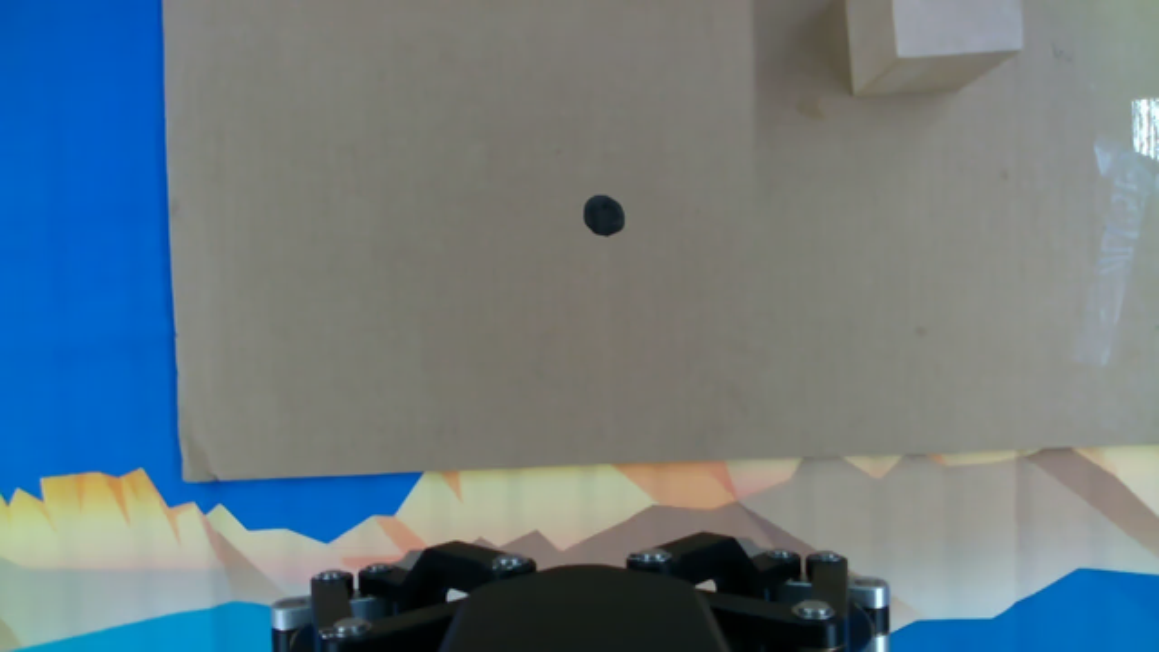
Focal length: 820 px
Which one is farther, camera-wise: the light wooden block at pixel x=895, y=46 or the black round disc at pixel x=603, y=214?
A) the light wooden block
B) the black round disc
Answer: B
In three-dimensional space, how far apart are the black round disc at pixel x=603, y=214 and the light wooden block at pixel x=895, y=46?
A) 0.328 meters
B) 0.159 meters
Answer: B
